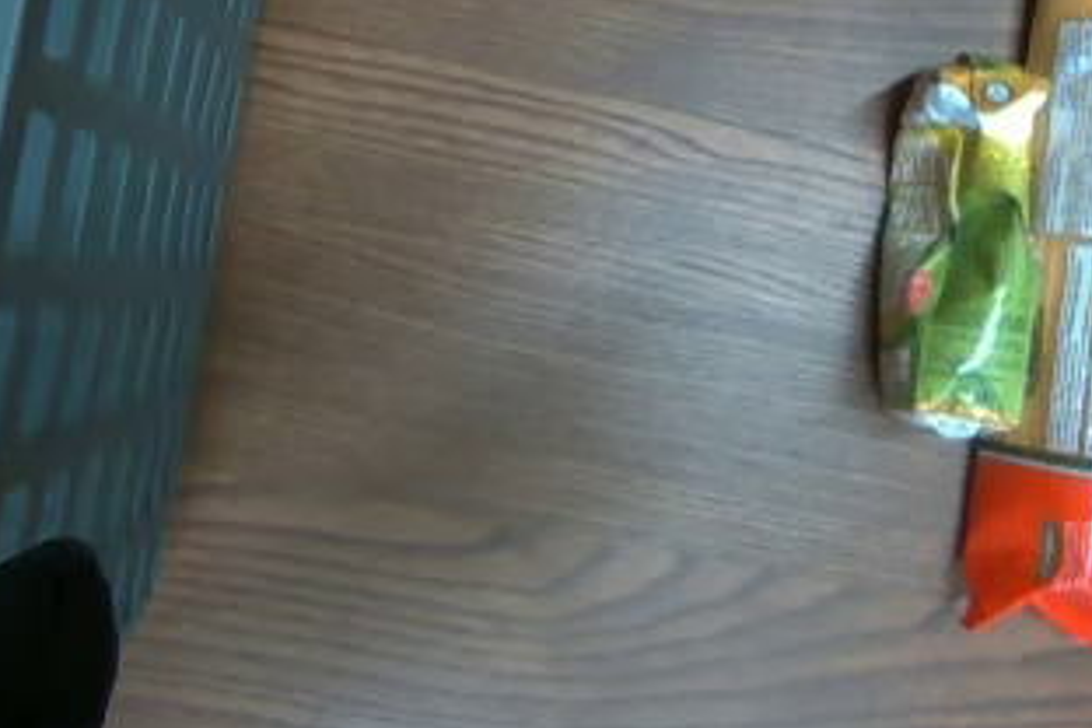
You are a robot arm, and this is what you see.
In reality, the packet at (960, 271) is five centimetres wide.
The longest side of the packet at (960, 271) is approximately thirteen centimetres.
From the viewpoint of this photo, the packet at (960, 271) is thirty-nine centimetres away.
